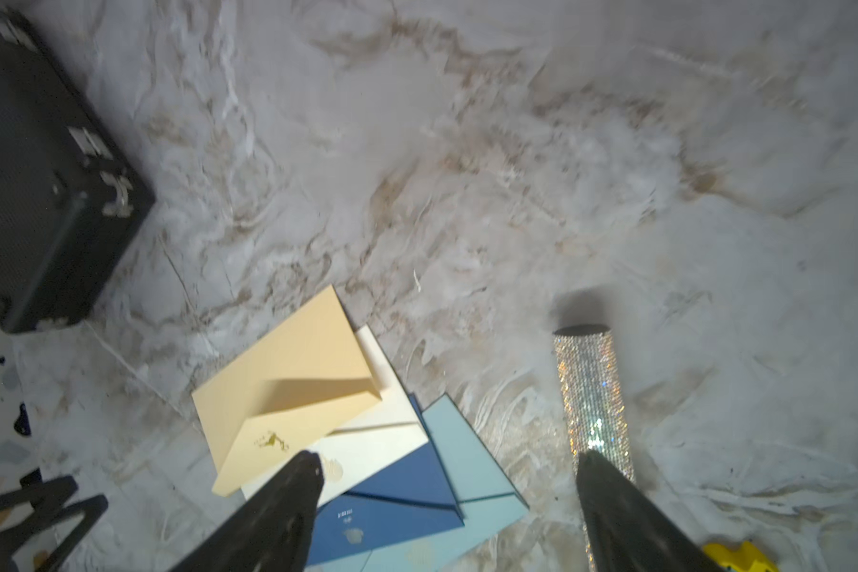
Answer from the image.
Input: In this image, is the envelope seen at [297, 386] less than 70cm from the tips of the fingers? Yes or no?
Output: Yes
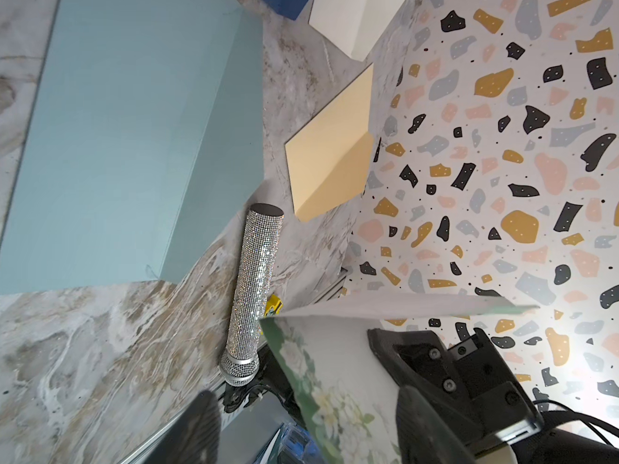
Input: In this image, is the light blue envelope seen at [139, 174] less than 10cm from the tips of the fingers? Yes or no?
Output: No
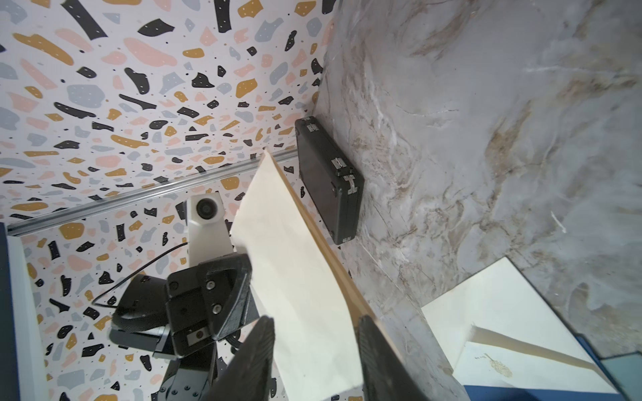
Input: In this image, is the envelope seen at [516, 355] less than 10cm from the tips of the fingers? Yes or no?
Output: No
